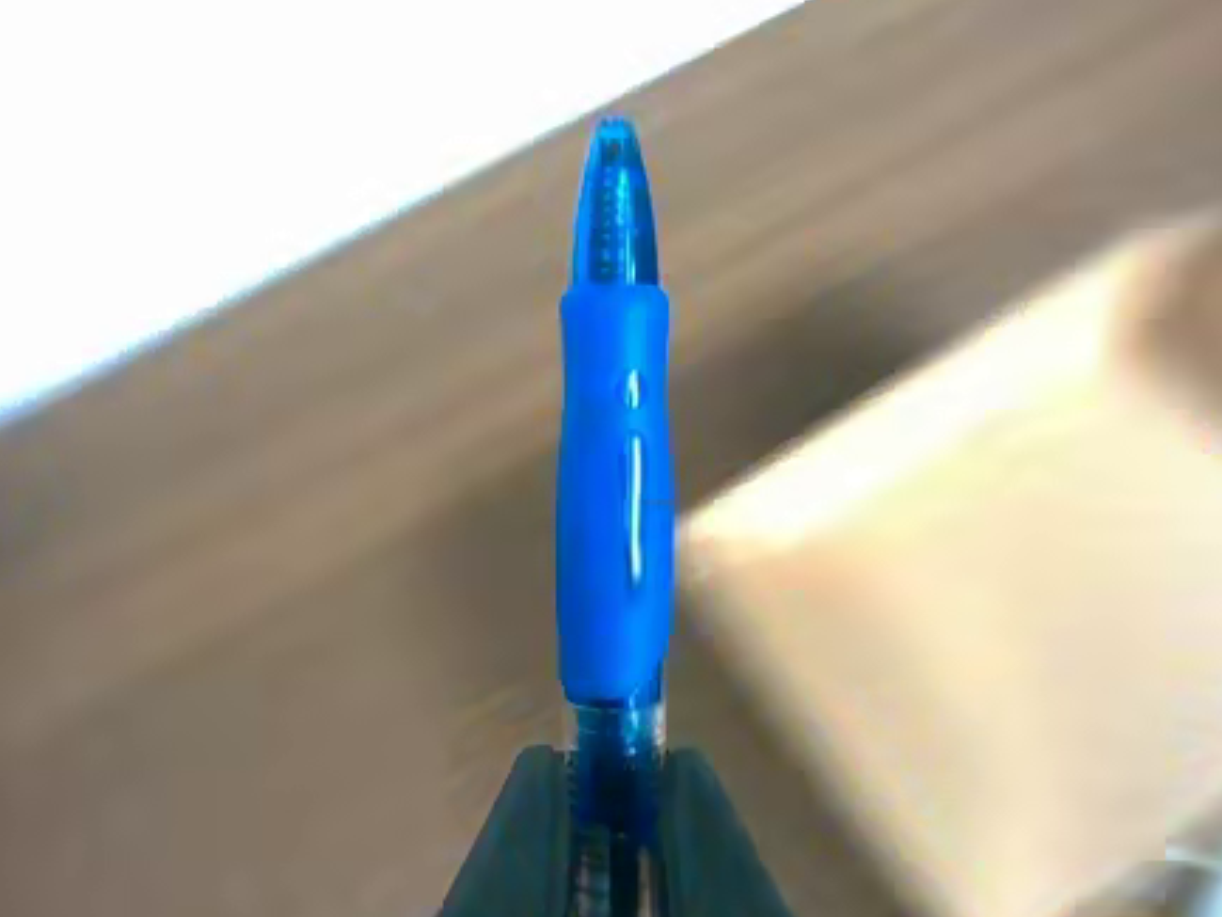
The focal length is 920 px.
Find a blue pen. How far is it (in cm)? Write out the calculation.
Position in the image: (613, 495)
Endpoints: (557, 544), (673, 544)
Span in pixels = 673 - 557 = 116 px
Actual span ≈ 1.1 cm
Distance = focal length * actual span / span in pixels = 920 * 1.1 / 116 = 8.7 cm
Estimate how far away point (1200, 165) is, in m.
0.413
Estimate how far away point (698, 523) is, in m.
0.264
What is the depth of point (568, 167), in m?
0.439
